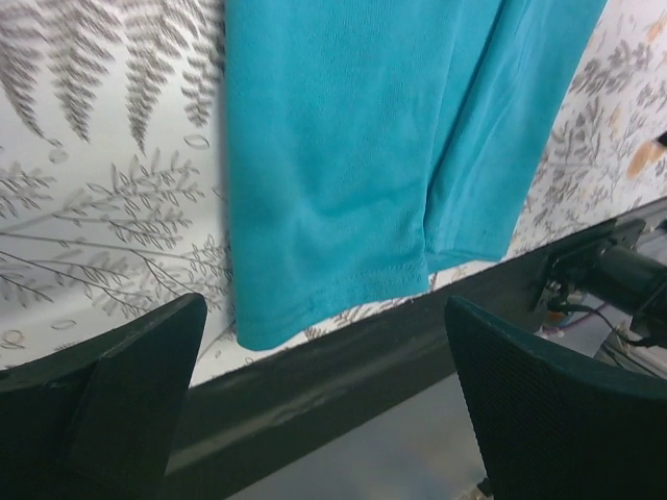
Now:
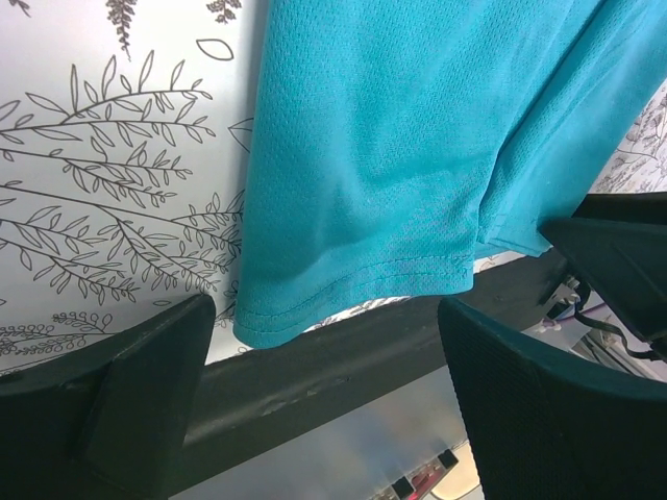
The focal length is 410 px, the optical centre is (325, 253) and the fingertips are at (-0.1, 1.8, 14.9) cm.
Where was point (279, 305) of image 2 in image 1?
[268, 313]
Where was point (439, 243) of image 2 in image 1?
[393, 256]
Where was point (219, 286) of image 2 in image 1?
[222, 305]
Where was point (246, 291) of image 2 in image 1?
[240, 304]
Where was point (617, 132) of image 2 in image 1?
[537, 151]
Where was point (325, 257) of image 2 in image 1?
[300, 274]
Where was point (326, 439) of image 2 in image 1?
[348, 455]
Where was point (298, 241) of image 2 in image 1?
[274, 262]
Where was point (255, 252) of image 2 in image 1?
[242, 272]
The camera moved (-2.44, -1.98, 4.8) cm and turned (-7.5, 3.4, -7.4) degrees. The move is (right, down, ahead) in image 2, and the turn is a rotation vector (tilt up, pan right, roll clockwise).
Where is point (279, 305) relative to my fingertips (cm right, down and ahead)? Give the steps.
Same point in image 1: (268, 313)
Lens distortion: small
Corrected for the turn = (268, 313) rotated by (7.5, -3.4, 7.4) degrees = (240, 250)
Parallax in y = 250 − 305 = -55 px
Pixels from centre = 250 − 253 = -3 px
Depth = (focal length × move down − pixels from centre × move ahead) ÷ parallax = (410 × (-1.98) − (-3) × 4.8) ÷ (-55) = (-811.8 − (-14.4)) ÷ (-55) = -797.4 ÷ (-55) = 14.5 cm
Right of the camera = (x − centre x) × depth ÷ focal length = (279 − 325) × 14.5 ÷ 410 = -1.6 cm
Down from the camera = (y − centre y) × depth ÷ focal length = (305 − 253) × 14.5 ÷ 410 = 1.8 cm
From the fingertips = (right, down, depth) − fingertips = (-1.6, 1.8, 14.5) − (-0.1, 1.8, 14.9) = (-1.5, 0.0, -0.4) cm
Is that point where the fingertips would close? yes
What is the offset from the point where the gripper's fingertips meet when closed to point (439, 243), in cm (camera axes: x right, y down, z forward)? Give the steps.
Same point in image 1: (393, 256)
Lens distortion: small
Corrected for the turn = (393, 256) rotated by (7.5, -3.4, 7.4) degrees = (371, 210)
Parallax in x = 371 − 439 = -68 px
Pixels from centre = 371 − 325 = 46 px
Depth = (focal length × move right − pixels from centre × move ahead) ÷ parallax = (410 × (-2.44) − 46 × 4.8) ÷ (-68) = (-1000.4 − 220.8) ÷ (-68) = -1221.2 ÷ (-68) = 18.0 cm
Right of the camera = (x − centre x) × depth ÷ focal length = (439 − 325) × 18.0 ÷ 410 = 5.0 cm
Down from the camera = (y − centre y) × depth ÷ focal length = (243 − 253) × 18.0 ÷ 410 = -0.4 cm
From the fingertips = (right, down, depth) − fingertips = (5.0, -0.4, 18.0) − (-0.1, 1.8, 14.9) = (5.1, -2.2, 3.1) cm
Is that point where the fingertips would close? no
